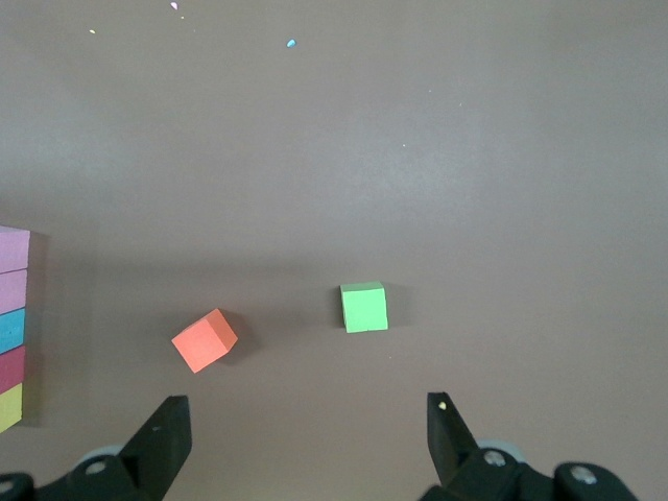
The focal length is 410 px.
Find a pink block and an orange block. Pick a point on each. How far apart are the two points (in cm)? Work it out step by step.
Pink block: pixel (15, 281), depth: about 59.7 cm
Orange block: pixel (210, 338), depth: about 57.8 cm
Gap across the image: about 31.0 cm
Depth gap = 59.7 - 57.8 = 1.9 cm
Straight-line distance = sqrt(gap across the image^2 + depth gap^2) = sqrt(31.0^2 + 1.9^2) = 31.1 cm
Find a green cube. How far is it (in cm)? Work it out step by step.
Location: (365, 308)
Edges: (343, 309), (385, 305)
Size in the image = sqrt((385 - 343)^2 + (309 - 305)^2) = 42 px
Actual size: about 5.8 cm
Depth = focal length * actual size / size in the image = 410 * 5.8 / 42 = 56.6 cm
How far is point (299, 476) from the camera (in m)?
0.658
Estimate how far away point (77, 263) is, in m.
0.621
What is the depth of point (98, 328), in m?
0.632
